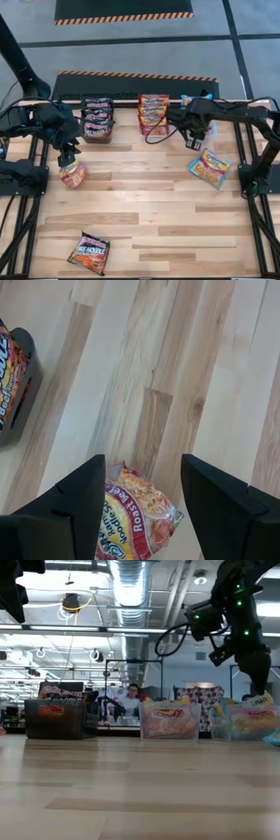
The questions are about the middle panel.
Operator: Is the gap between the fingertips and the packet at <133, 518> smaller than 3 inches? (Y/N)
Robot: N
